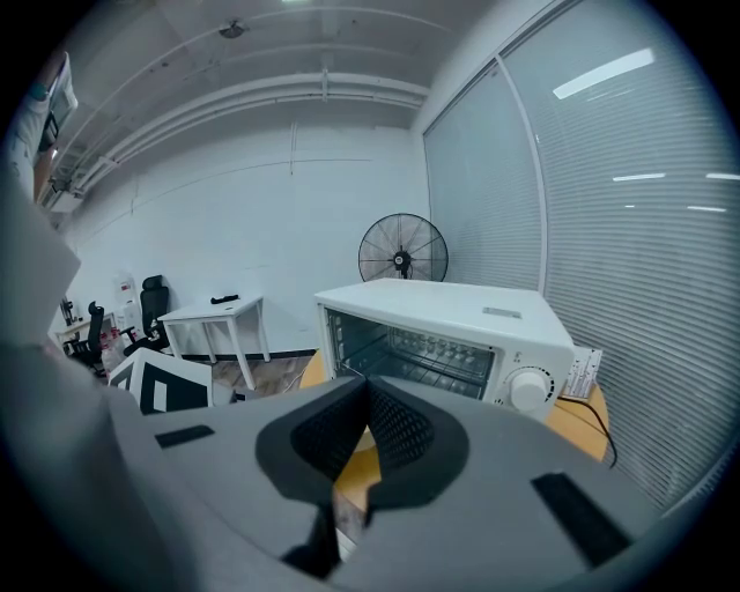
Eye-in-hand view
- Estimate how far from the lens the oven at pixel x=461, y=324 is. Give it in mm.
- The oven at pixel x=461, y=324 sits about 178 millimeters away.
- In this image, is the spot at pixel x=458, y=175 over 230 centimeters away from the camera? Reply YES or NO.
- NO
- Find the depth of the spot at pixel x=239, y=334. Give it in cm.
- About 168.1 centimeters from the camera.
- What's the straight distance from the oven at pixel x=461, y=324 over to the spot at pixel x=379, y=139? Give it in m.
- Roughly 2.211 meters.
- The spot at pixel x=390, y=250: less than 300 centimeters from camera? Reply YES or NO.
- YES
